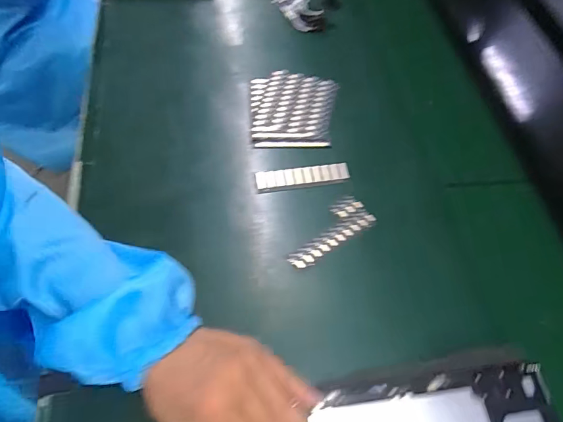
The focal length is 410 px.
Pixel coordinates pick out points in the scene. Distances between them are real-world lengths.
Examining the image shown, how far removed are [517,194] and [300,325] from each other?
31.1 centimetres

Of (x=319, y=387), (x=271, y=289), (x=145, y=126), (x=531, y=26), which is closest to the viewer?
(x=319, y=387)

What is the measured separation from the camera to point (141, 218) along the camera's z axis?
411 mm

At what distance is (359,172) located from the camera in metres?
0.45

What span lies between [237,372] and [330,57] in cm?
43.2

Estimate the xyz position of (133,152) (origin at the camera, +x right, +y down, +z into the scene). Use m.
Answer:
(-0.161, -0.064, 0.458)

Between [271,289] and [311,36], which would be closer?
[271,289]

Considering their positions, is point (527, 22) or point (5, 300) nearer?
point (5, 300)

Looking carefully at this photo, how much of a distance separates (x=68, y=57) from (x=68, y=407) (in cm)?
60.9

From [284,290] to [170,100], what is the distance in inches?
11.06

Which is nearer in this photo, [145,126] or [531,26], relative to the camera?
[145,126]

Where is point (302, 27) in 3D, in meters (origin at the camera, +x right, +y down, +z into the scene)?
(0.031, -0.265, 0.585)

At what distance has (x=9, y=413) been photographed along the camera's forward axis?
31.4 cm

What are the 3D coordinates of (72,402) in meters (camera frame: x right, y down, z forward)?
(-0.156, 0.144, 0.318)

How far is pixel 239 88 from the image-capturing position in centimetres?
51.7

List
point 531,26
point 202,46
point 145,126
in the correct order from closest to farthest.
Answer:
point 145,126, point 202,46, point 531,26

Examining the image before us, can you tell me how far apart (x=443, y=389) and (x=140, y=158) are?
372 millimetres

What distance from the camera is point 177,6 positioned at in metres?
0.61

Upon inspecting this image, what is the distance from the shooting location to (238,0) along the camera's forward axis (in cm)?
61.1

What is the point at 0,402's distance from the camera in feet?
1.01

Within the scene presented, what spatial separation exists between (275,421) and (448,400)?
0.468 feet

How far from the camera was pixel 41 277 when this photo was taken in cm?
30.3

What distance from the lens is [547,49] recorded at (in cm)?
111.8
